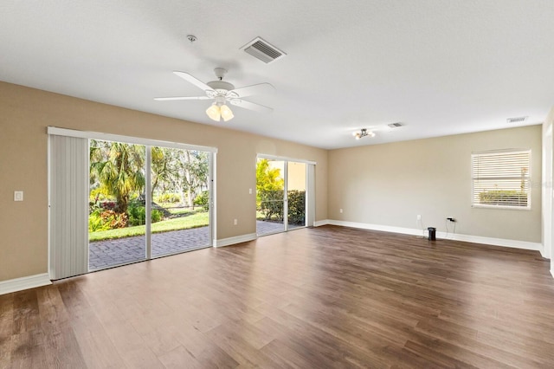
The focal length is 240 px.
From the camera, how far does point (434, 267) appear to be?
4.01m

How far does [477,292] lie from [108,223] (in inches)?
214

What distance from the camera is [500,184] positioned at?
5.50m

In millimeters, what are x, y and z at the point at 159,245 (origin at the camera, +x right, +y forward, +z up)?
(-2377, 4953, -1237)

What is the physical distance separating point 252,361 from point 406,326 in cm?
147

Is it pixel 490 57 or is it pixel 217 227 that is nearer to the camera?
pixel 490 57

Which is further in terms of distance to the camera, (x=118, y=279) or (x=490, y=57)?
(x=118, y=279)

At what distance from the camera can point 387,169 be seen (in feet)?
23.5

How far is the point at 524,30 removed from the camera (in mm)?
1980

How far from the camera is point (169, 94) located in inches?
137

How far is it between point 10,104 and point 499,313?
620 centimetres

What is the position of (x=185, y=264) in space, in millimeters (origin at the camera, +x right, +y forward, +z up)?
(-1534, 4105, -1345)

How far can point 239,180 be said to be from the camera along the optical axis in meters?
5.79

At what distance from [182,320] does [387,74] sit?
3425 millimetres

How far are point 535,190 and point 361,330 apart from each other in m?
5.55

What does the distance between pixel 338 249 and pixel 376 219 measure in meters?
2.81

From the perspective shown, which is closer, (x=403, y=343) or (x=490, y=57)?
(x=403, y=343)

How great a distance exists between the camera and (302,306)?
8.83 ft

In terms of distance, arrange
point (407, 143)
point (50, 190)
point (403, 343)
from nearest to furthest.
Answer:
point (403, 343) < point (50, 190) < point (407, 143)

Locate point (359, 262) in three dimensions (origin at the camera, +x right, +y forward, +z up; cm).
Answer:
(143, 423, -136)

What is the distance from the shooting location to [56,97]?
3.44m

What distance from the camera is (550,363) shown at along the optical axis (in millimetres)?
1813

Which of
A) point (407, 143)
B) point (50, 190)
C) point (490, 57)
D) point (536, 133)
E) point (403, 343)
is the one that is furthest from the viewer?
point (407, 143)
